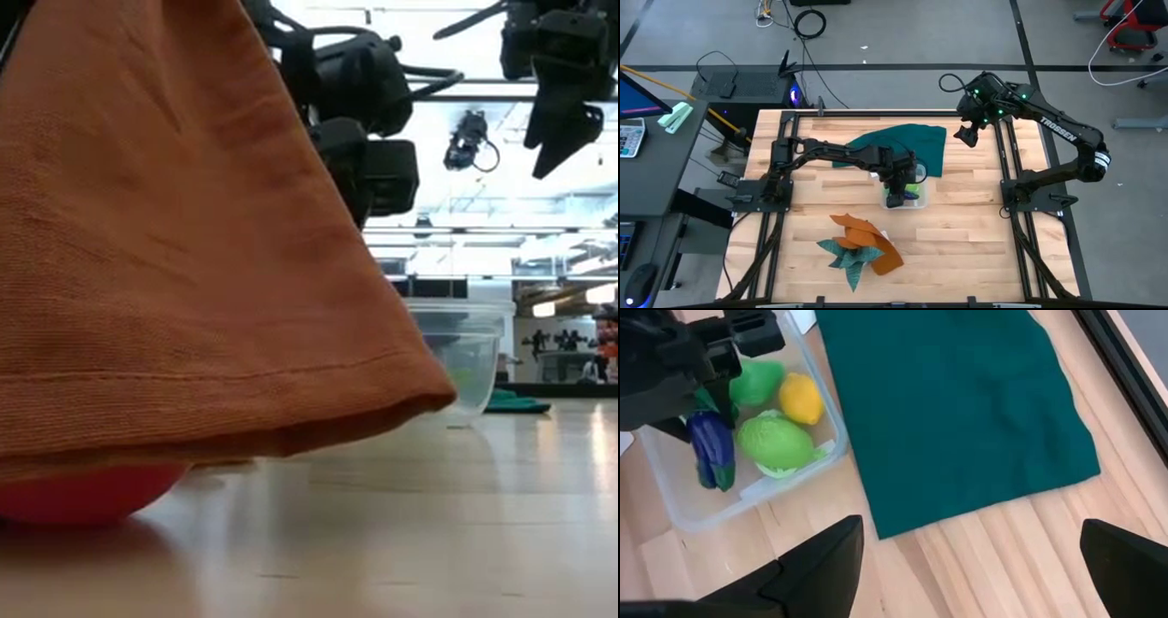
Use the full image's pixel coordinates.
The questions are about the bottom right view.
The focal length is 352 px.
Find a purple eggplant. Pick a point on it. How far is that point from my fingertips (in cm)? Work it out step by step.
Where the fingertips would meet: at (970, 532), depth ~ 10.9 cm
Purple eggplant: at (708, 450), depth ~ 30.0 cm
Forward = object depth - fingertip depth = 30.0 - 10.9 = 19.1 cm
Right of the fingertips ~ -20.6 cm
Down from the fingertips ~ -3.8 cm
Distance = sqrt(forward**2 + right**2 + down**2) = sqrt(19.1**2 + (-20.6)**2 + (-3.8)**2) = 28.3 cm
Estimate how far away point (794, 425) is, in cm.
33.6
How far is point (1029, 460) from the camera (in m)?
0.34
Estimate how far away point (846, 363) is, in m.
0.38
